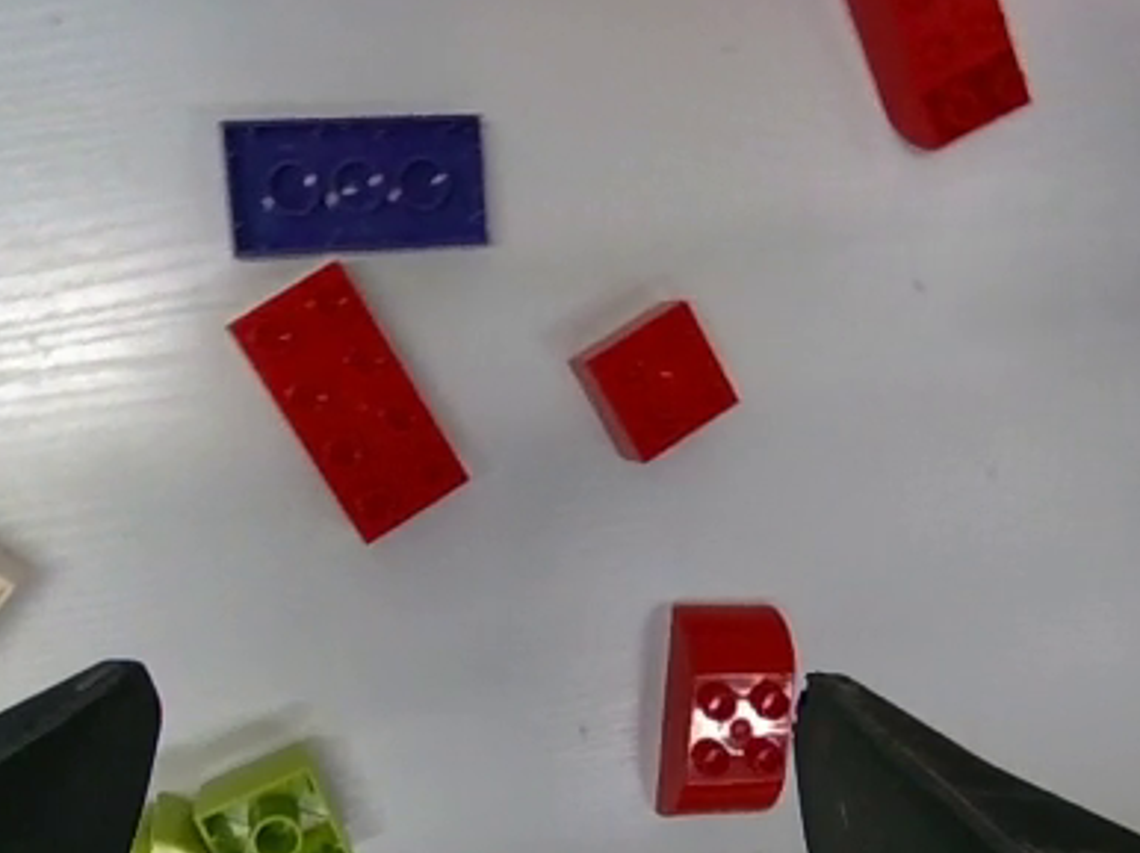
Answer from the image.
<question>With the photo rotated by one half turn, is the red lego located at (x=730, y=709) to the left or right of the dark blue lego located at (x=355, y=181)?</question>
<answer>Left.</answer>
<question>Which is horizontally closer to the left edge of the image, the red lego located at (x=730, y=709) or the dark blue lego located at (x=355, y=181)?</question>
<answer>The dark blue lego.</answer>
